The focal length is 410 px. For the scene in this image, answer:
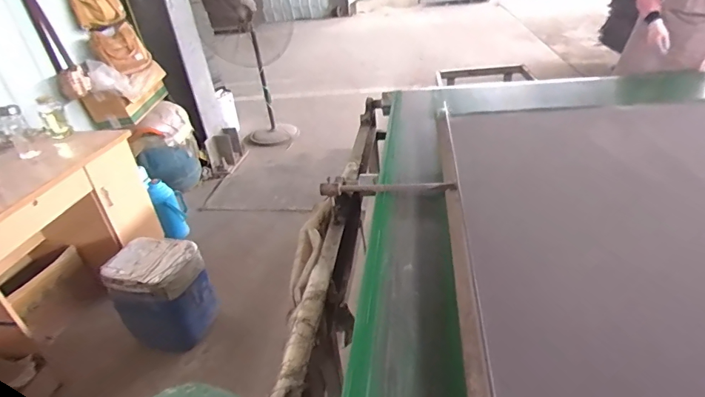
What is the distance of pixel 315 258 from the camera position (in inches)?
46.50

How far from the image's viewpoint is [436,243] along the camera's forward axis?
1026mm

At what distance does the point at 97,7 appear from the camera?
2147 millimetres

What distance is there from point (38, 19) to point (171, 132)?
2.581 ft

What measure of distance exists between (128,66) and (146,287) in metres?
1.400

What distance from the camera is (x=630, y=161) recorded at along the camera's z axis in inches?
59.52

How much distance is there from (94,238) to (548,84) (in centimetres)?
218.2

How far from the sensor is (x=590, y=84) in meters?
1.821

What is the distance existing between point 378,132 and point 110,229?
4.349 feet

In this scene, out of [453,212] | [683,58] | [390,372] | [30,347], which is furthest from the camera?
[683,58]

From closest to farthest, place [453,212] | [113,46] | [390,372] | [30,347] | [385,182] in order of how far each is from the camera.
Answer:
1. [390,372]
2. [453,212]
3. [385,182]
4. [30,347]
5. [113,46]

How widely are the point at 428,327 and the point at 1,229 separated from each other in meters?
1.338

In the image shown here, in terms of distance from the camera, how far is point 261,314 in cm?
181.5

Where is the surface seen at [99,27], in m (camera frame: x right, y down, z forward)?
(-1.341, -0.909, 2.185)

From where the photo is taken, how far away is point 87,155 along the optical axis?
164.7 centimetres

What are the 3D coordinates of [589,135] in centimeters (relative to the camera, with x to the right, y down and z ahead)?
(91.1, -24.4, 158.5)

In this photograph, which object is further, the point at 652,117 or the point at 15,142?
the point at 15,142

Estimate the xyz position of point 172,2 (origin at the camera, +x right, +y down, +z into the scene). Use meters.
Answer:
(-1.062, -1.153, 2.425)

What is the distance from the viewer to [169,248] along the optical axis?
1.618 meters

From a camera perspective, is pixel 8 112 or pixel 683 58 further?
pixel 683 58

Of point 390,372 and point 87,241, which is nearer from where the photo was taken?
point 390,372

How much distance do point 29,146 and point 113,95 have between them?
0.440 m

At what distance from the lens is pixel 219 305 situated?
5.814 ft
